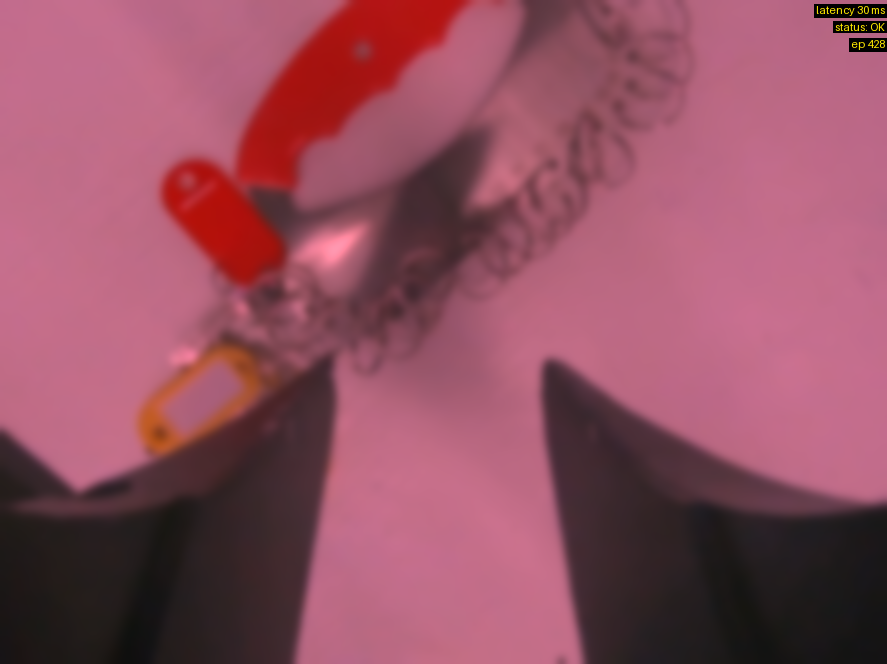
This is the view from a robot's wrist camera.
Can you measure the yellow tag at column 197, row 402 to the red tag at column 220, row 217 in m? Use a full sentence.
The distance of the yellow tag at column 197, row 402 from the red tag at column 220, row 217 is about 0.065 meters.
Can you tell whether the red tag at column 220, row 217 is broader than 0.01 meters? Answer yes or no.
yes
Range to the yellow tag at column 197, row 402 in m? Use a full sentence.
The estimated depth of the yellow tag at column 197, row 402 from the camera is 0.208 meters.
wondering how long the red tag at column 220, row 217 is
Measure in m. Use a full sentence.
Physically, the red tag at column 220, row 217 is about 0.045 meters in length.
